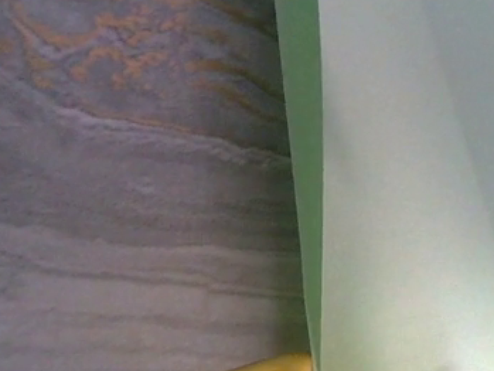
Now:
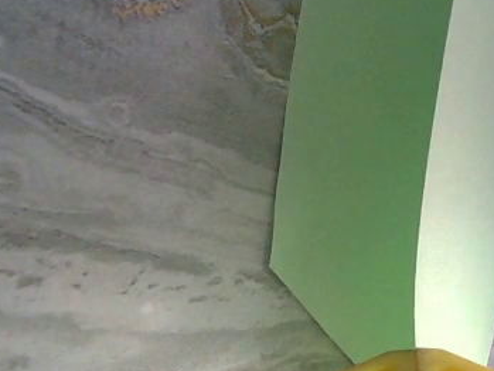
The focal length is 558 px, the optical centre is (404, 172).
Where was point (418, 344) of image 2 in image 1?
moved
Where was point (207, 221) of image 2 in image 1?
[18, 330]
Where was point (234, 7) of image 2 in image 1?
out of view
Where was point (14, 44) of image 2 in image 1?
out of view
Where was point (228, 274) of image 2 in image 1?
out of view
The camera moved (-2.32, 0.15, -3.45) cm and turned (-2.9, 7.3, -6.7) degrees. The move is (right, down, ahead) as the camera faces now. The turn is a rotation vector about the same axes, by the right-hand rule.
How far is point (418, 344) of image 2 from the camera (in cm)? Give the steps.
In image 1: it moved, so can't triangulate
Estimated depth ≈ 9.7 cm
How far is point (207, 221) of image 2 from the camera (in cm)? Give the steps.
In image 1: (18, 330)
Lens distortion: too large to triangulate
Estimated depth ≈ 9.6 cm
